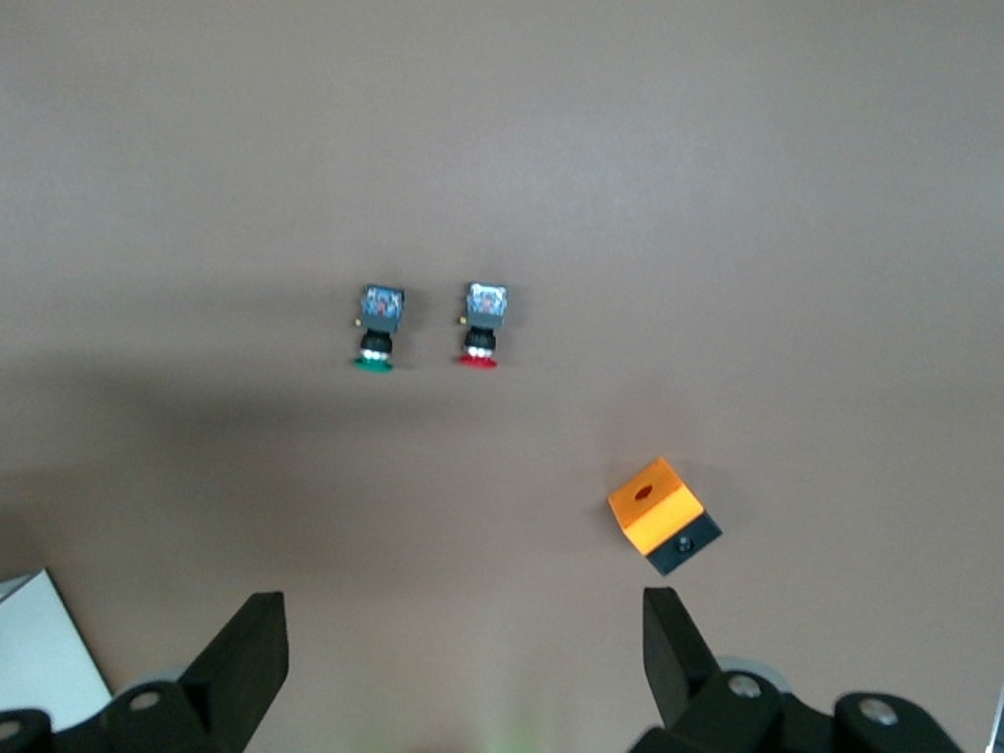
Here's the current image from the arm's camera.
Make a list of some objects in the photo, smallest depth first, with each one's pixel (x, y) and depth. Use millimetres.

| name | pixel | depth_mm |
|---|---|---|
| small toy figurine | [381, 308] | 561 |
| small toy figurine | [485, 303] | 566 |
| orange and black block | [654, 509] | 567 |
| white box | [46, 664] | 597 |

